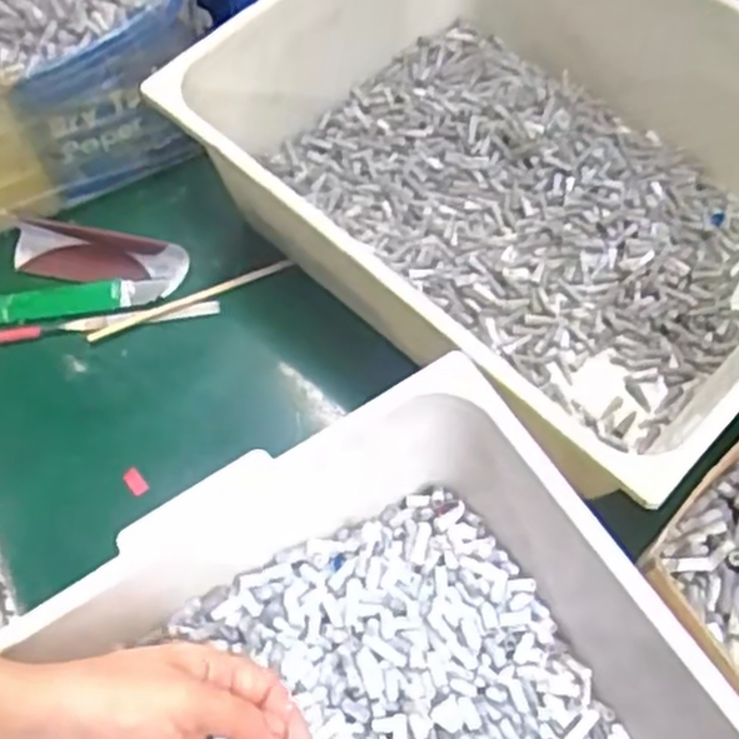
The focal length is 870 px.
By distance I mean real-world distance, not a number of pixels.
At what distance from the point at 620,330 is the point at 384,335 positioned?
14.6 centimetres

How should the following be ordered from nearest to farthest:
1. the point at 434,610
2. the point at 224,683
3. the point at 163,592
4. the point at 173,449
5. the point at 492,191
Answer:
the point at 224,683, the point at 163,592, the point at 434,610, the point at 173,449, the point at 492,191

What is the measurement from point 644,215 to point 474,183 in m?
0.113

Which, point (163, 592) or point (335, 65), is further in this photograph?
point (335, 65)

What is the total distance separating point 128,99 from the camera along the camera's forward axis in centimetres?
55.4

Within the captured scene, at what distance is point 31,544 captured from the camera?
19.98 inches

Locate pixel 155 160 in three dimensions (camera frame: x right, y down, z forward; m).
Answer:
(-0.146, -0.142, 0.604)

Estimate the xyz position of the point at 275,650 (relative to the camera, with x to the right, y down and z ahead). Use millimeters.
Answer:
(-47, 140, 430)

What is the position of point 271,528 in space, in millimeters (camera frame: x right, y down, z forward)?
(-48, 79, 432)

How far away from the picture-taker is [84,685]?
329mm

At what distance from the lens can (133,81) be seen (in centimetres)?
54.8

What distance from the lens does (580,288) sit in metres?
0.554

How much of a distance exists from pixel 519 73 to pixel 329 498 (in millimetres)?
357

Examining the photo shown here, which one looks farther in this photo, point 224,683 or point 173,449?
point 173,449

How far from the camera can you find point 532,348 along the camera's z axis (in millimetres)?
534

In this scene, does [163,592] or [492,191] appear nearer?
[163,592]

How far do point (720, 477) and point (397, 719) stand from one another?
20.4 cm

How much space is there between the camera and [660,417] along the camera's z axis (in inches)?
20.24

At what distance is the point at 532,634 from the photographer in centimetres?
45.0

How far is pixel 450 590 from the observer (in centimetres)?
45.7

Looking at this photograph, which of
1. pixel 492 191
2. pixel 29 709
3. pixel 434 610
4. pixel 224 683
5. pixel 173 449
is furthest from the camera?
pixel 492 191

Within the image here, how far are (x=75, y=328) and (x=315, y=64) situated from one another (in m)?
0.234

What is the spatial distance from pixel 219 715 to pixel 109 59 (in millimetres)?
381
